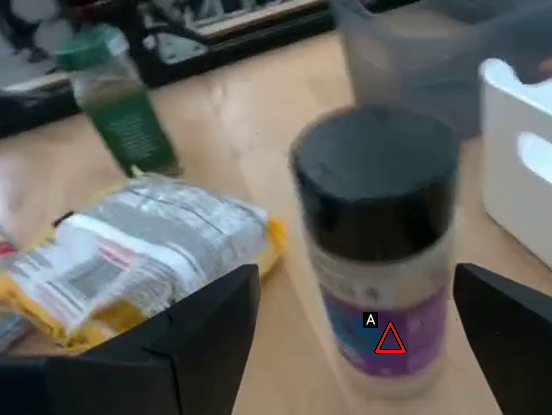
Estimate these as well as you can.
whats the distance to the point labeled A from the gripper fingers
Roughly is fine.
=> 1 inch
